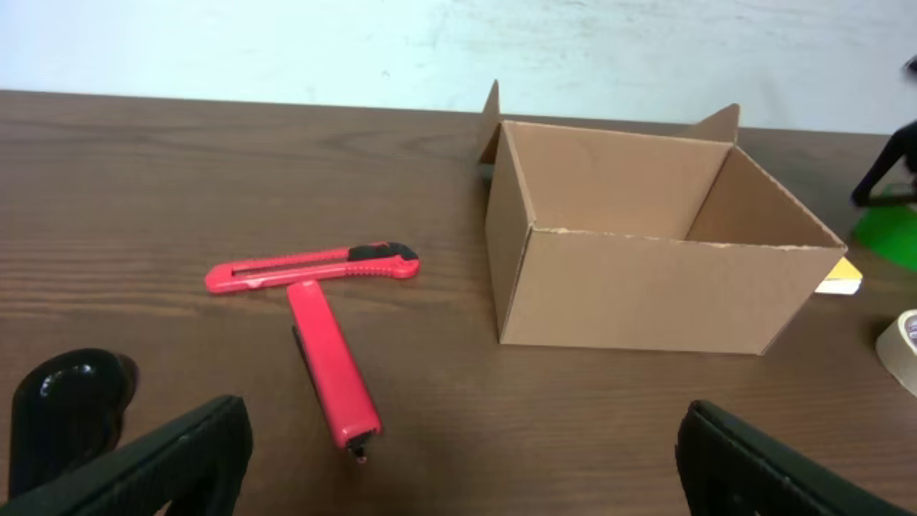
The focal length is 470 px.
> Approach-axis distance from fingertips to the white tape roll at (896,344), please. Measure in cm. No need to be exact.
19
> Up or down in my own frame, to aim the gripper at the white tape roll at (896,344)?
down
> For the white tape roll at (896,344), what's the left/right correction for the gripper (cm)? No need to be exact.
30 to the right
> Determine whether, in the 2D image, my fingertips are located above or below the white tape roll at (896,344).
below
